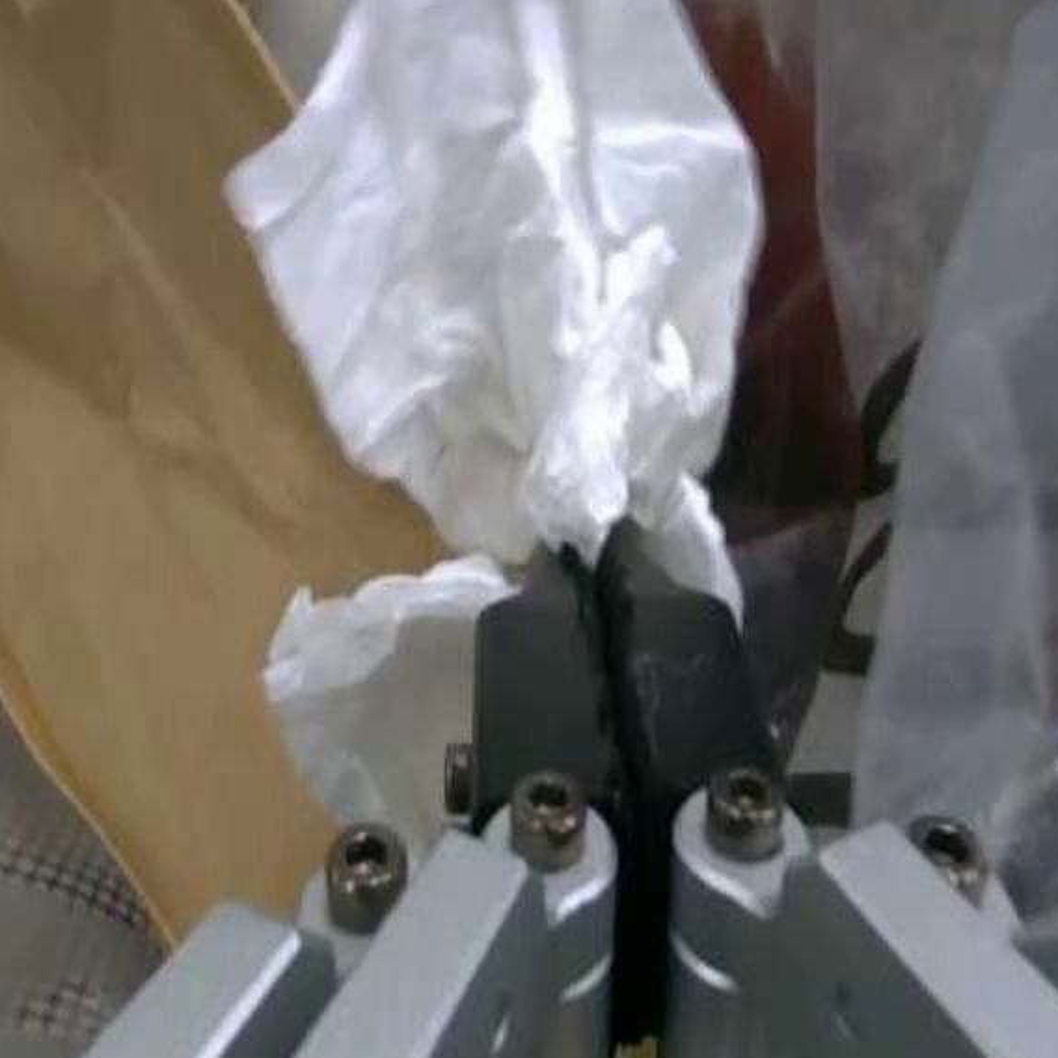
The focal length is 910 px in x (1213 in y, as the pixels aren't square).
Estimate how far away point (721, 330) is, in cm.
13.8
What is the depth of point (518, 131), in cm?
13.6
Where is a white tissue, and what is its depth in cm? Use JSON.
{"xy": [500, 218], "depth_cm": 13.8}
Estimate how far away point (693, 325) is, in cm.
13.9
